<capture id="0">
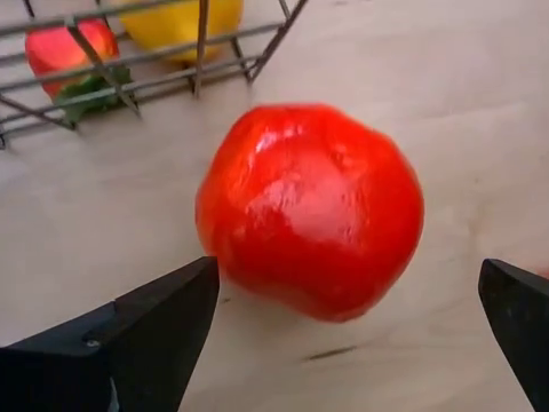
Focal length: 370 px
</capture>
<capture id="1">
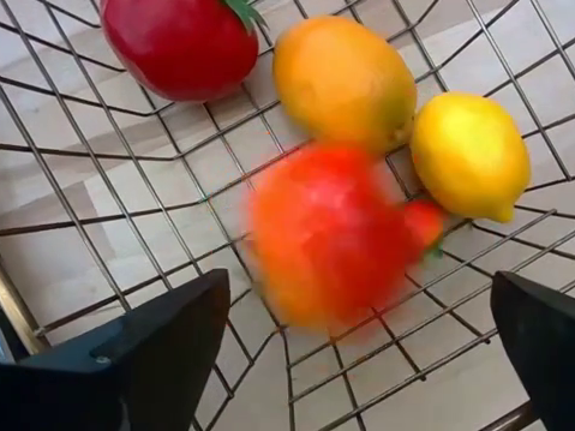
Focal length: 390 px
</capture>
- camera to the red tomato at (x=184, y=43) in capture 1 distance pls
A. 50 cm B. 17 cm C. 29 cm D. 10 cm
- B
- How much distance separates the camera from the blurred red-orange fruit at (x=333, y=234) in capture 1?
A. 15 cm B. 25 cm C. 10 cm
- A
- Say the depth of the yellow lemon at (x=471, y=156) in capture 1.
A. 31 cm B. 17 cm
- B
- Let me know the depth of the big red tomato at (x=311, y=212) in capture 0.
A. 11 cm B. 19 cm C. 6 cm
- A
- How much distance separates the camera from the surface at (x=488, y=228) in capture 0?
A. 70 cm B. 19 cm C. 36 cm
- B
